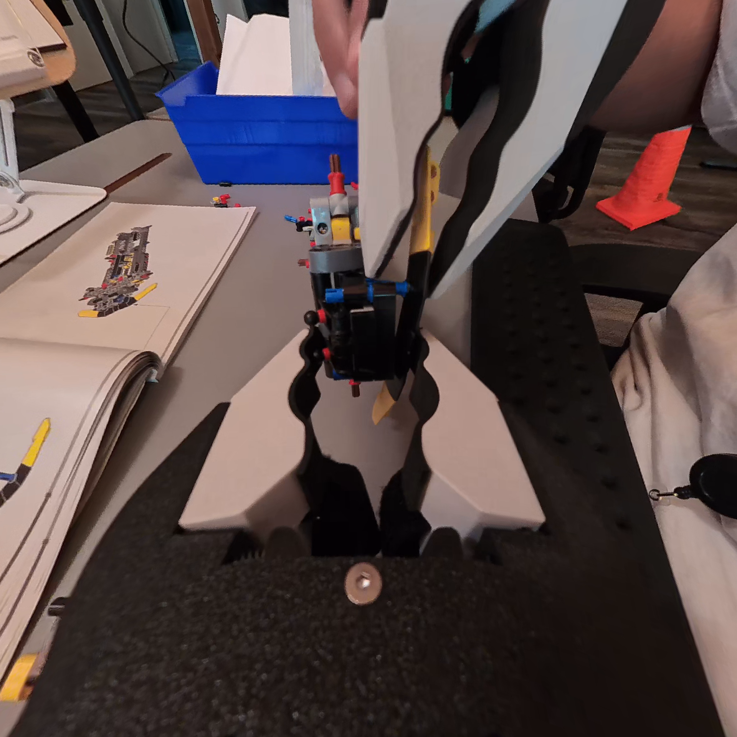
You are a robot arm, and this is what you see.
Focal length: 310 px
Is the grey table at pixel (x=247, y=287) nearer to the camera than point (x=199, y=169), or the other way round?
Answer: grey table at pixel (x=247, y=287)
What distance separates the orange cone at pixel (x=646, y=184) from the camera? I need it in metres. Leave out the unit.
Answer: 1.618
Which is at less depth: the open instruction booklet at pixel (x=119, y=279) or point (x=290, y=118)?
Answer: open instruction booklet at pixel (x=119, y=279)
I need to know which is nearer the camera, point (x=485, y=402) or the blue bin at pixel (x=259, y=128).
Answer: point (x=485, y=402)
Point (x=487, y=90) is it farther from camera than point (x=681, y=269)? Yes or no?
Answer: No
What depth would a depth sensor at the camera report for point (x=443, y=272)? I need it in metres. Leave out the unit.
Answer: 0.111
